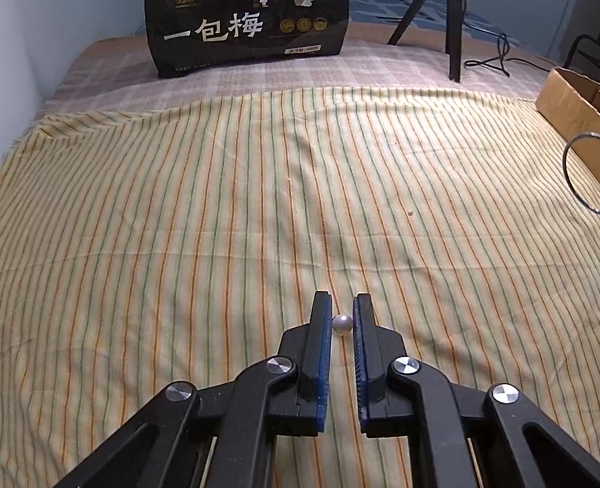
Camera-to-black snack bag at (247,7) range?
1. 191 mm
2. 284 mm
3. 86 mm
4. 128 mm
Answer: 2. 284 mm
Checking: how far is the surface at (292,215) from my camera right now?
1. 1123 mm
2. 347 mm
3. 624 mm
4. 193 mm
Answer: 4. 193 mm
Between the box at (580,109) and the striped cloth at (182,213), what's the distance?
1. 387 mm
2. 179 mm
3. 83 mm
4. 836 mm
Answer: 1. 387 mm
